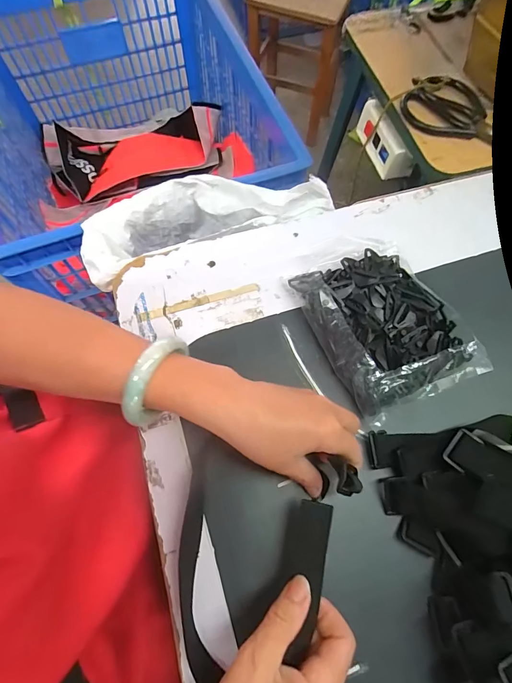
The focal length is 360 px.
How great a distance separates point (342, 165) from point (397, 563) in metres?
1.411

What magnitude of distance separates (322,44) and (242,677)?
153.2 cm

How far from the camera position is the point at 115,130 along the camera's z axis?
46.86 inches

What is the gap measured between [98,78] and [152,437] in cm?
119.1

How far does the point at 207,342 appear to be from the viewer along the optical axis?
0.372 meters

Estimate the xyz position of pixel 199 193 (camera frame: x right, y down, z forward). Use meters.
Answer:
(-0.097, -0.254, 0.617)

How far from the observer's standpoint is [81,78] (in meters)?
1.047

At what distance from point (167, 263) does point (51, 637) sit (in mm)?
330

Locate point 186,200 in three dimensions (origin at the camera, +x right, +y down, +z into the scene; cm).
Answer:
(-11.8, -24.0, 61.1)

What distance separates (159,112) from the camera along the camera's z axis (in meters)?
1.178

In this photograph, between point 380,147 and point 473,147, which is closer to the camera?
point 473,147

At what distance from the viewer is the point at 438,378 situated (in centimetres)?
34.2

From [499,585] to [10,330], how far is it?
38.4 cm

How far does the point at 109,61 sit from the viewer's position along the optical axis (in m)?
1.035

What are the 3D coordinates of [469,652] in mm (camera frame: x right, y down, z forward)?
(146, 214, 247)

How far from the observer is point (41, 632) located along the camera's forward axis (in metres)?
0.230

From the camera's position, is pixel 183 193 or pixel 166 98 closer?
pixel 183 193

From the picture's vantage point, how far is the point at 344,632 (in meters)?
0.246

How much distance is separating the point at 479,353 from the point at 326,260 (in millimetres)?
176

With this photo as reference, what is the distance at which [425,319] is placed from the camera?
0.352m

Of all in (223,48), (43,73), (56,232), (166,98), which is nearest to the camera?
(56,232)

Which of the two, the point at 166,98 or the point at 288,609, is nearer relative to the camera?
the point at 288,609

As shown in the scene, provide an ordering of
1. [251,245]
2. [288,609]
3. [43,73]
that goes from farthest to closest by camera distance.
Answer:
[43,73] → [251,245] → [288,609]
